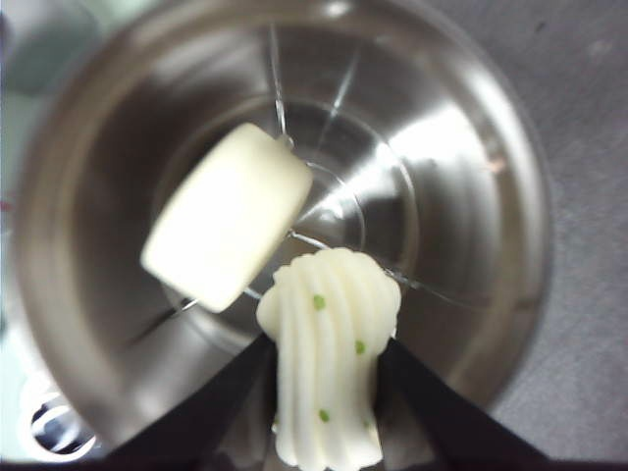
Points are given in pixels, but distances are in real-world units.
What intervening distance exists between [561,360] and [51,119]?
0.304 m

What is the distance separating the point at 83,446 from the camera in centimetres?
19.1

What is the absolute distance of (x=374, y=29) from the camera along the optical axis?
13.2cm

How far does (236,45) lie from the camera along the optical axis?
140mm

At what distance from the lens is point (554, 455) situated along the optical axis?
0.962 ft

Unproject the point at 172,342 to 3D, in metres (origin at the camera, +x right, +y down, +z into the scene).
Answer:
(-0.057, 0.041, 0.169)

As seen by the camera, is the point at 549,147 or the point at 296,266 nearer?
the point at 296,266

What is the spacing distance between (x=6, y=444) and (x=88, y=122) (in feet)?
0.580

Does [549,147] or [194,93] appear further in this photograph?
[549,147]

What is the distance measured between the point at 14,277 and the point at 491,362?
141 millimetres

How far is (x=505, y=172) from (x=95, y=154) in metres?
0.120

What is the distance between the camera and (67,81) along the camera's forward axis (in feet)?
0.380

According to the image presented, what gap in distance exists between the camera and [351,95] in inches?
6.34

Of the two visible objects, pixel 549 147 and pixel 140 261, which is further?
pixel 549 147

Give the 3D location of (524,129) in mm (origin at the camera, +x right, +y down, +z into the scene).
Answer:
(55, -29, 122)

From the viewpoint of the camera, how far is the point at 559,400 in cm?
28.9

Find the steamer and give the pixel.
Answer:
(471, 196)

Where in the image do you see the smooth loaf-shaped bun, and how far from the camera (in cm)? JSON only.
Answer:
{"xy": [228, 219], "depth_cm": 13.7}

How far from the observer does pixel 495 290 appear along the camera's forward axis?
142 millimetres
